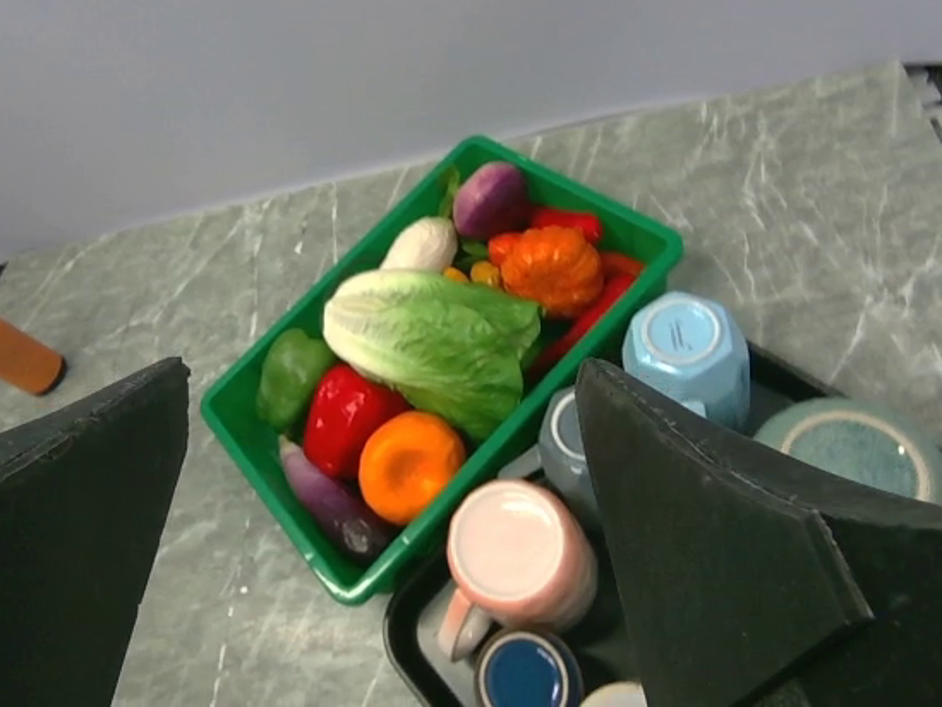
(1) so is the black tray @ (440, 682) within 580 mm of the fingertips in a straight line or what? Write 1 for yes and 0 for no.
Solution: 1
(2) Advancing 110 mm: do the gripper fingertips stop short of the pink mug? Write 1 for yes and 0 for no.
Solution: 0
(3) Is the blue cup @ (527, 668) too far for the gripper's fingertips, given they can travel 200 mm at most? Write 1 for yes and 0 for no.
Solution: 1
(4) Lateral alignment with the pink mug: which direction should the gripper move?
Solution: Right
